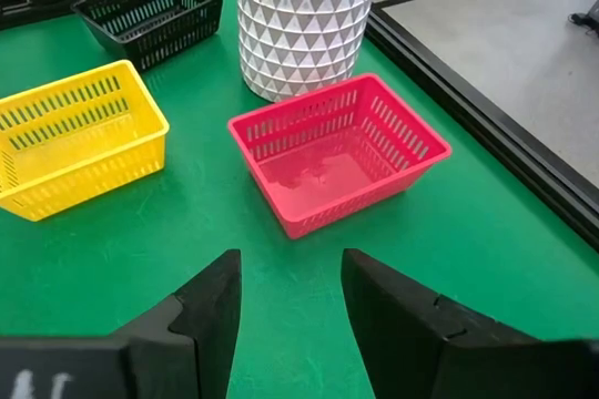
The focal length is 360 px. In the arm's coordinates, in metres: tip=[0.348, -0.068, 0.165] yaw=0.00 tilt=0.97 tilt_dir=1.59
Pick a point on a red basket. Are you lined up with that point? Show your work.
Red basket: pixel (339, 145)
Spot straight below the gripper: (279, 367)
Error right in the picture ≈ 0.066 m
Error up in the picture ≈ 0.201 m
Picture right, in the arm's axes = (cos(yaw), sin(yaw)) = (cos(0.00), sin(0.00)) = (1.000, 0.000)
Picture up, in the arm's axes = (-sin(yaw), cos(yaw)) = (0.000, 1.000)
Move = error right × picture right + error up × picture up = 0.066 × (1.000, 0.000) + 0.201 × (0.000, 1.000) = (0.066, 0.201) m
Target = tip + move = (0.348, -0.068) + (0.066, 0.201) = (0.414, 0.133) m
Distance to move = √(0.066² + 0.201²) = 0.212 m
Lined up (within 0.02 m)? 0.212 ≥ 0.02, so no
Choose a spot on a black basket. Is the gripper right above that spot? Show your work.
Black basket: pixel (184, 23)
Spot straight below the gripper: (279, 367)
Error right in the picture ≈ -0.097 m
Error up in the picture ≈ 0.355 m
Picture right, in the arm's axes = (cos(yaw), sin(yaw)) = (cos(0.00), sin(0.00)) = (1.000, 0.000)
Picture up, in the arm's axes = (-sin(yaw), cos(yaw)) = (0.000, 1.000)
Move = error right × picture right + error up × picture up = -0.097 × (1.000, 0.000) + 0.355 × (0.000, 1.000) = (-0.097, 0.355) m
Target = tip + move = (0.348, -0.068) + (-0.097, 0.355) = (0.251, 0.287) m
Distance to move = √((-0.097)² + 0.355²) = 0.368 m
Lined up (within 0.02 m)? 0.368 ≥ 0.02, so no
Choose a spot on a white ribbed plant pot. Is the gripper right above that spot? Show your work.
White ribbed plant pot: pixel (301, 34)
Spot straight below the gripper: (279, 367)
Error right in the picture ≈ 0.026 m
Error up in the picture ≈ 0.254 m
Picture right, in the arm's axes = (cos(yaw), sin(yaw)) = (cos(0.00), sin(0.00)) = (1.000, 0.000)
Picture up, in the arm's axes = (-sin(yaw), cos(yaw)) = (0.000, 1.000)
Move = error right × picture right + error up × picture up = 0.026 × (1.000, 0.000) + 0.254 × (0.000, 1.000) = (0.026, 0.254) m
Target = tip + move = (0.348, -0.068) + (0.026, 0.254) = (0.374, 0.186) m
Distance to move = √(0.026² + 0.254²) = 0.255 m
Lined up (within 0.02 m)? 0.255 ≥ 0.02, so no
